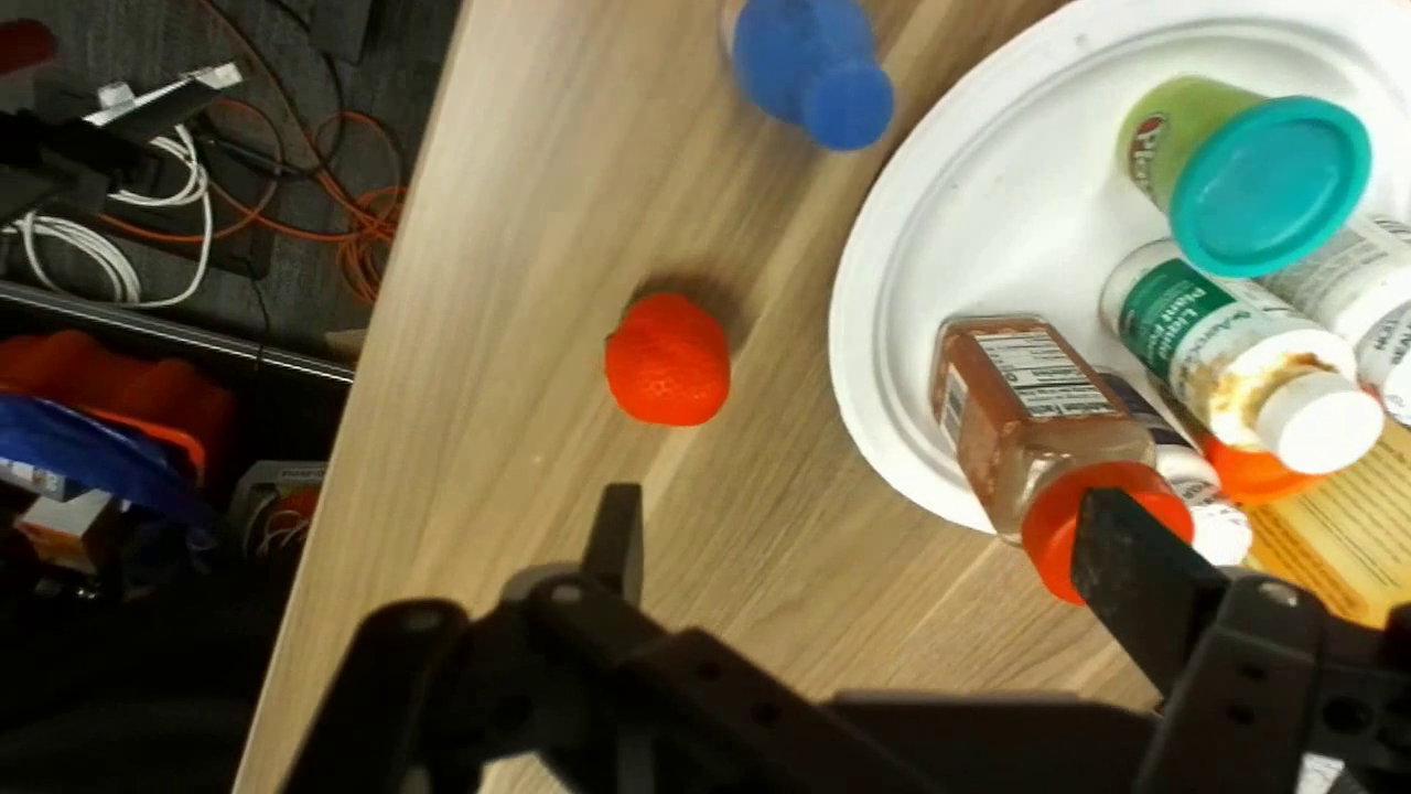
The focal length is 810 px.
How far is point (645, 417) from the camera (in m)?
0.276
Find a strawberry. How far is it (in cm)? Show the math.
Pixel: (667, 357)
Opposite edges: (666, 292), (666, 426)
Apparent size = 426 - 292 = 134 px
Actual size ≈ 4.5 cm
Distance = focal length × actual size / apparent size = 810 × 4.5 / 134 = 27.2 cm
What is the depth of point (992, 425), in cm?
25.8
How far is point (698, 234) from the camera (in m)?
0.280
